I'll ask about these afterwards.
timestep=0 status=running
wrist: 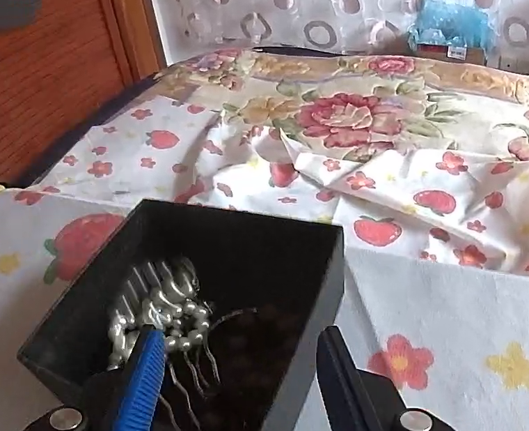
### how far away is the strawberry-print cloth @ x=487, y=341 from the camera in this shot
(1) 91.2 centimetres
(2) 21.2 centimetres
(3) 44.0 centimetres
2

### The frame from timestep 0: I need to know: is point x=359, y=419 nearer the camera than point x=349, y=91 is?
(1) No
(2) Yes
2

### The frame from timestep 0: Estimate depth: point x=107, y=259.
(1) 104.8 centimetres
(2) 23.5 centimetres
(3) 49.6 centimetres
2

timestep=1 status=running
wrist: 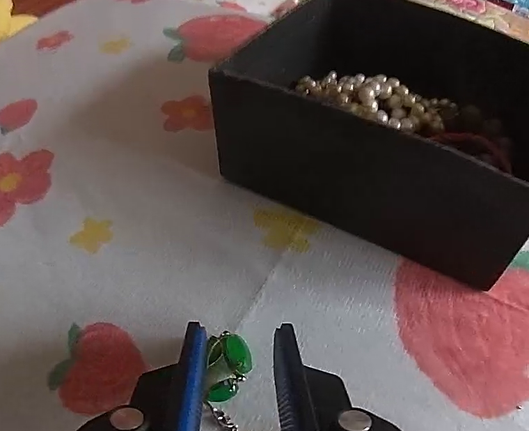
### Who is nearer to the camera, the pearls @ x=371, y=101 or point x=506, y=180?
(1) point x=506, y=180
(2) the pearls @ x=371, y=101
1

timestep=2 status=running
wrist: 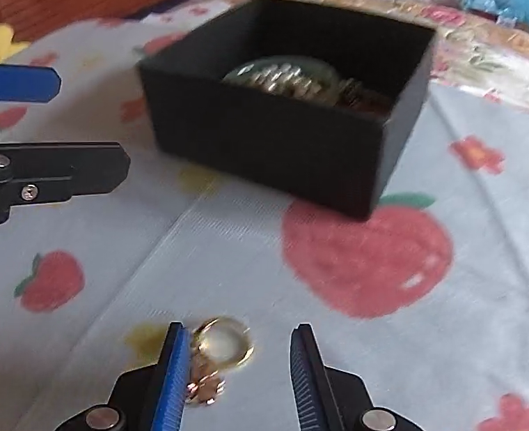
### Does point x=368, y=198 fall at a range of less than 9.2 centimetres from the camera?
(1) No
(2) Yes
1

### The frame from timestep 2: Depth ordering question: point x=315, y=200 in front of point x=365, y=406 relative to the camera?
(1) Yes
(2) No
2

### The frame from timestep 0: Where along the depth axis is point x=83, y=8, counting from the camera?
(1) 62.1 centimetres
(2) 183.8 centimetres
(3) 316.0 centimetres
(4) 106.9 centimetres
4

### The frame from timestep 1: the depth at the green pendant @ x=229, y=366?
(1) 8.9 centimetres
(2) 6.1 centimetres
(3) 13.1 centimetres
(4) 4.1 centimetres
3

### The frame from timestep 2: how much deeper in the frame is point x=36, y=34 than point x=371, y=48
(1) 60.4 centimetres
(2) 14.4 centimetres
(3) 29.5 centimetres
1

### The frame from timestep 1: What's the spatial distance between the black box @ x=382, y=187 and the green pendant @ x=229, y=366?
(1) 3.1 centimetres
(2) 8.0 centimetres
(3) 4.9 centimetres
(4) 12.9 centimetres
2

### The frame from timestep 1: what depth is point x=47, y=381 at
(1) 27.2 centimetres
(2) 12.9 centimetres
2

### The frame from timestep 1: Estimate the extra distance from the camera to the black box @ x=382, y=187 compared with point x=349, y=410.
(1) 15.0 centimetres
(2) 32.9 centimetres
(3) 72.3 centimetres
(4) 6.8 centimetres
4

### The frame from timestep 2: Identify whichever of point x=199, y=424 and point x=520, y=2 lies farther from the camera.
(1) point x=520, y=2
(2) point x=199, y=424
1

